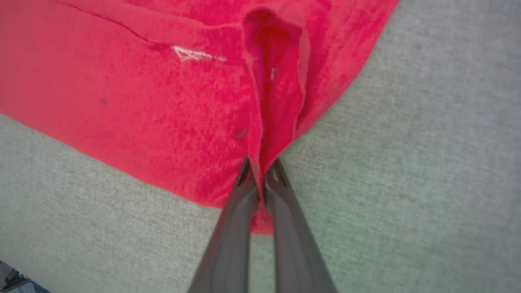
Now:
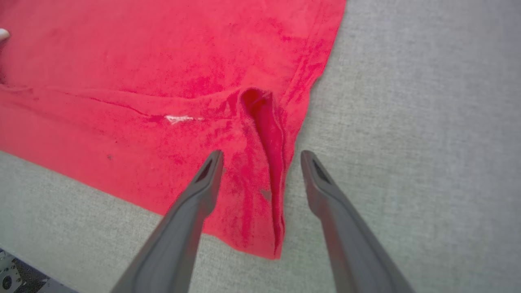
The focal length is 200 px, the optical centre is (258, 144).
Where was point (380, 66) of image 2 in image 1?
[451, 100]
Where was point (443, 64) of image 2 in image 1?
out of view
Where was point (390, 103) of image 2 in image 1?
[454, 159]
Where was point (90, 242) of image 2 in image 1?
[75, 278]
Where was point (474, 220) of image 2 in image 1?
out of view
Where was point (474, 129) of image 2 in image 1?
out of view
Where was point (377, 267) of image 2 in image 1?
on the gripper
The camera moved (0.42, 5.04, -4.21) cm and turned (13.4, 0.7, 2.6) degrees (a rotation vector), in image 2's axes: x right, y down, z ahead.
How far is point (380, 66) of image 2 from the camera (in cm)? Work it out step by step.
Match in image 1: (451, 100)
Lens distortion: too large to triangulate
Estimated depth: about 13.5 cm
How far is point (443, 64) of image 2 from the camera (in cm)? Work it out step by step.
Match in image 1: out of view, so can't triangulate
Estimated depth: about 13.1 cm
